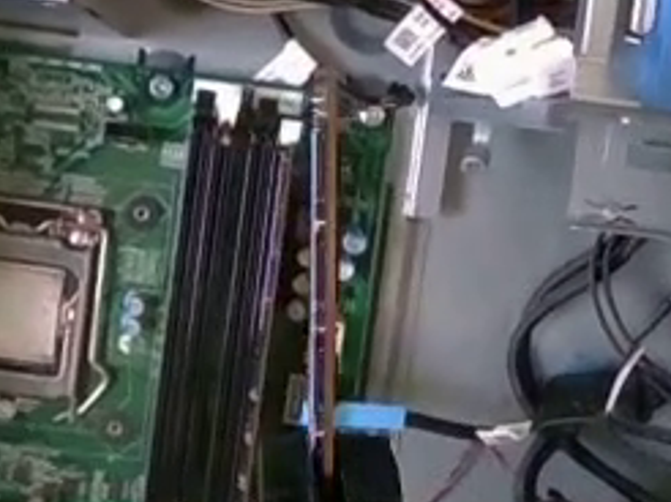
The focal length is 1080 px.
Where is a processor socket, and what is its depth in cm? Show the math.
Position in the image: (28, 257)
Endpoints: (22, 398), (36, 202)
Apparent size = sqrt((36 - 22)**2 + (398 - 202)**2) = 196 px
Actual size ~ 6.7 cm
Depth = focal length * actual size / apparent size = 1080 * 6.7 / 196 = 36.9 cm
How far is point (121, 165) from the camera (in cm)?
36.9
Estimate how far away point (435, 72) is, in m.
0.373
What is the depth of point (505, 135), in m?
0.386
